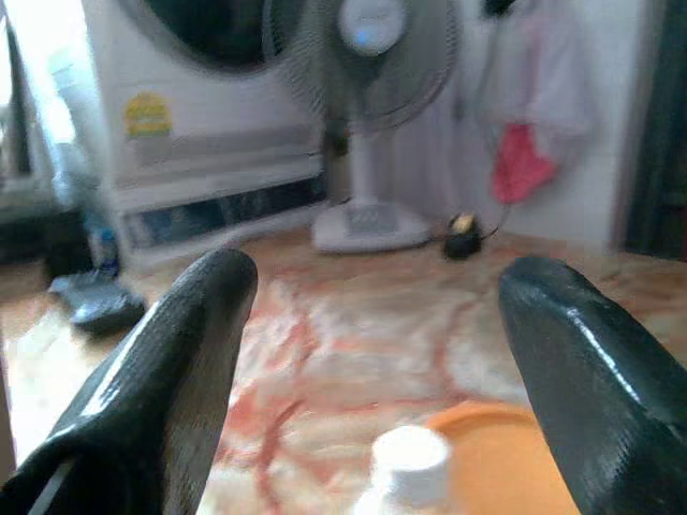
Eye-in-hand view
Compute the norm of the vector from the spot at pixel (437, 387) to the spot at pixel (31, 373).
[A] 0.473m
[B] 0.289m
A

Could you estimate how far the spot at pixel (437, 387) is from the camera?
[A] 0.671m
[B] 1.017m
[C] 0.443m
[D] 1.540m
C

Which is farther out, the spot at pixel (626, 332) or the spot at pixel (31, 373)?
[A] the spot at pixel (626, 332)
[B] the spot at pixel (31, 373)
B

